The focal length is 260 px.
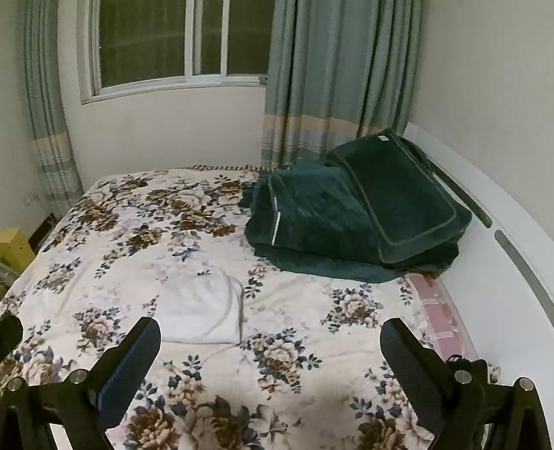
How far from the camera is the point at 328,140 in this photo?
1236 millimetres

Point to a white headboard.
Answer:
(529,261)

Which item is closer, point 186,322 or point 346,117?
point 186,322

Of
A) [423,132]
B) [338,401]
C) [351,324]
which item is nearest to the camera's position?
[338,401]

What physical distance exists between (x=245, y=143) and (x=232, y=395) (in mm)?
1146

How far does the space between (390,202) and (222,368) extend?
2.012 ft

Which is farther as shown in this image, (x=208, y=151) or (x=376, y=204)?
(x=208, y=151)

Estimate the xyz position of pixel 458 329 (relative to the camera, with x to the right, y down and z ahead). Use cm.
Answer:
(52.5, 29.0, 58.6)

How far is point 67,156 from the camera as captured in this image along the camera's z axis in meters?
1.169

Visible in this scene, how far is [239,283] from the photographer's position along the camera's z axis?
0.639 metres

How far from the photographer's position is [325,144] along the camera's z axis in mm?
1248

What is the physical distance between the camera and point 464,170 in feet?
2.393

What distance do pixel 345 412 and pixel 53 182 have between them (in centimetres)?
180.8

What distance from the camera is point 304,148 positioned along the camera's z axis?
50.24 inches

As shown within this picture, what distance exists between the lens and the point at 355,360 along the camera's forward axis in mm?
508

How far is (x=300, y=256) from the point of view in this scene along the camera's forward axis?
28.06 inches

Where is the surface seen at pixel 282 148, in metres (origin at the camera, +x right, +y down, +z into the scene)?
(0.028, -0.370, 1.246)

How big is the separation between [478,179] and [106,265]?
3.842 feet
